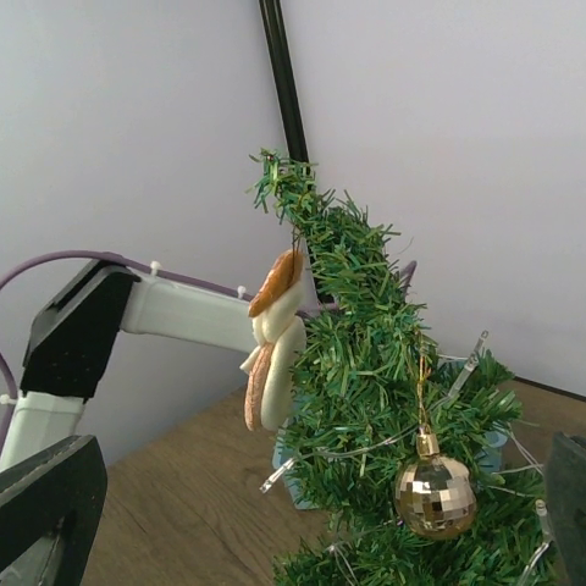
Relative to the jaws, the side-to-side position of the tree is 1.7 centimeters to the right.
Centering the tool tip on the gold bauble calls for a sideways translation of 4.9 centimeters to the right.
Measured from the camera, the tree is 25.2 centimeters away.
